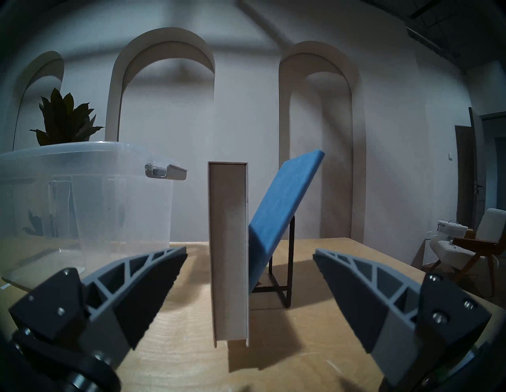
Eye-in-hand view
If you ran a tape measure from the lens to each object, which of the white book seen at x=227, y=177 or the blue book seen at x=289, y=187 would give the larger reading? the blue book
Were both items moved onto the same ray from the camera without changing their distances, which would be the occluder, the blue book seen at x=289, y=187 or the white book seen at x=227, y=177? the white book
